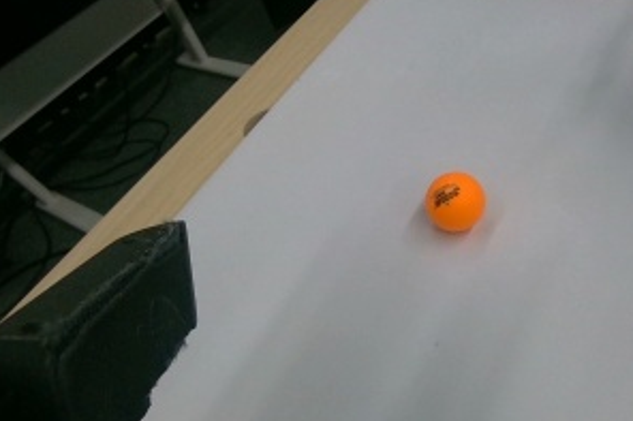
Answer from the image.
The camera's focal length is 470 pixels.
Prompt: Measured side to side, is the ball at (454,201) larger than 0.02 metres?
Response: Yes.

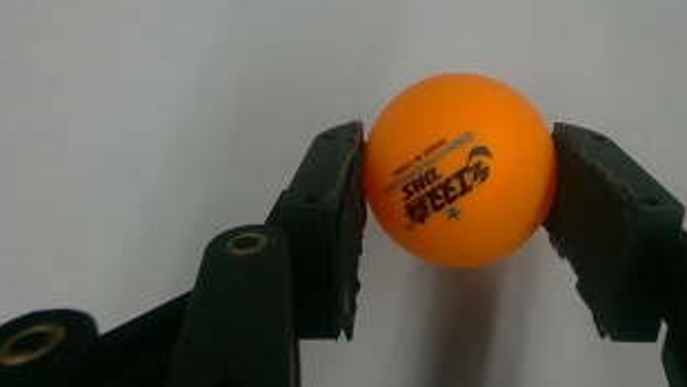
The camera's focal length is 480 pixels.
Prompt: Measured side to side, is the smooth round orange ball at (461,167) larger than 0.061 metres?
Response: No.

